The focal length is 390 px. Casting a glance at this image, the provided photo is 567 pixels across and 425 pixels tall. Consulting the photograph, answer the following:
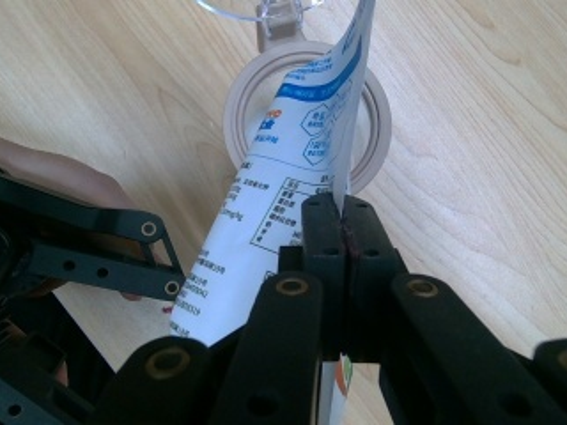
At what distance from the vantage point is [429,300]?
6.9cm

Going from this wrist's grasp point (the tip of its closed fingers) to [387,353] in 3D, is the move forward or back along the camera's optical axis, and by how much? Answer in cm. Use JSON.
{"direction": "back", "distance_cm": 3.5}

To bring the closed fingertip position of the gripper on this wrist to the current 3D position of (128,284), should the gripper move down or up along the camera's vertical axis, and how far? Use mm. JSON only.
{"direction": "down", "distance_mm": 24}

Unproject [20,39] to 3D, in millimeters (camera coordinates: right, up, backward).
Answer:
(-179, 118, -270)

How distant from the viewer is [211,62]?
0.272m

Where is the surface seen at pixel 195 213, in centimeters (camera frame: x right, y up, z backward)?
(-6.0, -0.1, -26.9)

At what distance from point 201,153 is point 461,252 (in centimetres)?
19.8

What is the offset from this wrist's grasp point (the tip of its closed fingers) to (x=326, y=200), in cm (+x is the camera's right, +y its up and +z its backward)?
(0.0, 1.0, -1.2)

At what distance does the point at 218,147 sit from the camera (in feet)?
0.886

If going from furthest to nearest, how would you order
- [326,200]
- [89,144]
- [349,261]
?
[89,144] → [326,200] → [349,261]

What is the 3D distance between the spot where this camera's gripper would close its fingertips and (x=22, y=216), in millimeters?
127

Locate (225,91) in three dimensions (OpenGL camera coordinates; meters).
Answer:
(-0.040, 0.085, -0.271)

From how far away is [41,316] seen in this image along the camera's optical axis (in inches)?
11.11

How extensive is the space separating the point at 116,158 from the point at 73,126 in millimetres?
36

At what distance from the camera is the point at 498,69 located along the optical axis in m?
0.275

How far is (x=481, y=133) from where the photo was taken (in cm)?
27.4

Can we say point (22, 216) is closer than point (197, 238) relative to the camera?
Yes

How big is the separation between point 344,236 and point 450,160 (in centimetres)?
21.5

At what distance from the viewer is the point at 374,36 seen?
0.274m

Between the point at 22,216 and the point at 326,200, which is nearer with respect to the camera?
the point at 326,200

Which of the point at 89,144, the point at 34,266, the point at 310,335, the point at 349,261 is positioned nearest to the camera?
the point at 310,335

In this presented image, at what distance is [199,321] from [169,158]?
0.526ft

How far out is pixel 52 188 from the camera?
17.8 cm

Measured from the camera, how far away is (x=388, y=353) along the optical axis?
0.250 ft

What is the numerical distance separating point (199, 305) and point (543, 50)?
0.999 ft

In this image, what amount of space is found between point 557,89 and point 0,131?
15.64 inches

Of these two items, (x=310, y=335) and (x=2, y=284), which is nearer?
(x=310, y=335)
